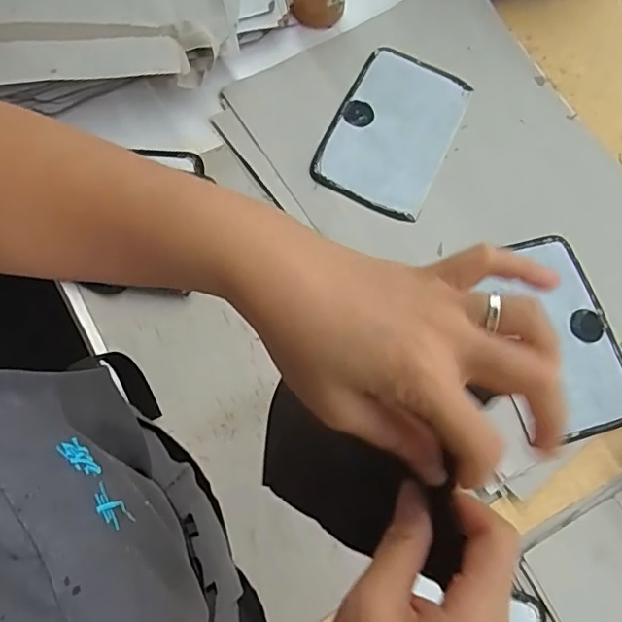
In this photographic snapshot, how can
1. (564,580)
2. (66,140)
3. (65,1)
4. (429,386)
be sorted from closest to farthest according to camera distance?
(429,386) < (66,140) < (564,580) < (65,1)

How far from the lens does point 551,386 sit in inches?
7.88

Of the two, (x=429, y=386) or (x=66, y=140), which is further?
(x=66, y=140)

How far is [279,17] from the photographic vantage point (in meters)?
0.681

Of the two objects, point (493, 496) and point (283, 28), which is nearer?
point (493, 496)

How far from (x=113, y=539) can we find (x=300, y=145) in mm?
517

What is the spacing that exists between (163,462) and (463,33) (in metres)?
0.626

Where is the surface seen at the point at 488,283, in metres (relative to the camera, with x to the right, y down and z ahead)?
(0.077, -0.012, 0.235)

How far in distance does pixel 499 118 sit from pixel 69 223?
570 mm

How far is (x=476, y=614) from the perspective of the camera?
7.98 inches

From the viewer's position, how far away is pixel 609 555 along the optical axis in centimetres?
52.2

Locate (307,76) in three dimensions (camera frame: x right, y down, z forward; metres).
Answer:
(-0.004, -0.288, 0.669)

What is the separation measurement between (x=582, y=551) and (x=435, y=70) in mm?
565

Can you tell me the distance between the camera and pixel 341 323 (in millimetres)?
205

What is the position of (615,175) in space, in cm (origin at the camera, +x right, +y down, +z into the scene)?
(36.8, -16.4, 65.8)

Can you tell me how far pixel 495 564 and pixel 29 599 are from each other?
162 millimetres

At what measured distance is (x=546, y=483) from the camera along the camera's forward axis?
54.4 cm

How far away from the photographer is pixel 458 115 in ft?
2.200

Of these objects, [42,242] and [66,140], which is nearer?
[66,140]

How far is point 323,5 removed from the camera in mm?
668

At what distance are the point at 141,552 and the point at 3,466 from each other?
7.3cm

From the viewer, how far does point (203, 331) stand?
1.882 feet

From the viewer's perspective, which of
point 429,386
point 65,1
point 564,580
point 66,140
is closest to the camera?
point 429,386
